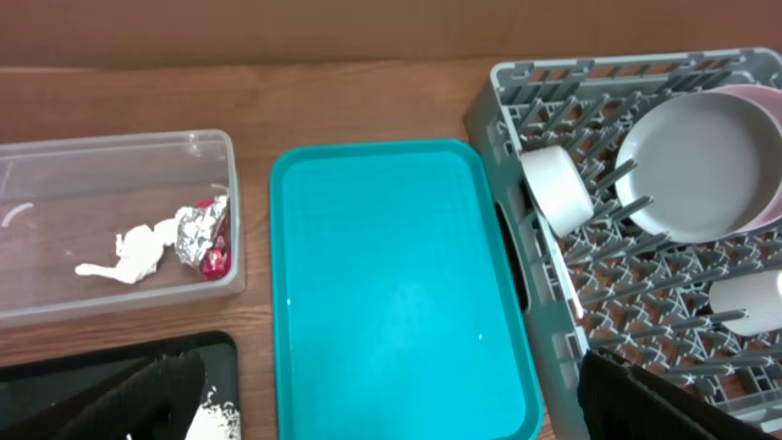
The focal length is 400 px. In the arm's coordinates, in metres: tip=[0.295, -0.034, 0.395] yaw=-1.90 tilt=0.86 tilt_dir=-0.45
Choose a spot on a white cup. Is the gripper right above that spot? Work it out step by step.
White cup: pixel (560, 194)
Spot straight below the gripper: (342, 381)
Offset right in the image ≈ 0.231 m
Offset up in the image ≈ 0.198 m
Image right, in the arm's axes = (cos(yaw), sin(yaw)) = (cos(-1.90), sin(-1.90)) = (-0.323, -0.946)
Image up, in the arm's axes = (-sin(yaw), cos(yaw)) = (0.946, -0.323)
Move = offset right × image right + offset up × image up = 0.231 × (-0.323, -0.946) + 0.198 × (0.946, -0.323) = (0.113, -0.282) m
Goal = tip + move = (0.295, -0.034) + (0.113, -0.282) = (0.408, -0.316) m
Distance to move = √(0.113² + (-0.282)²) = 0.304 m
Lined up (within 0.02 m)? 0.304 ≥ 0.02, so no
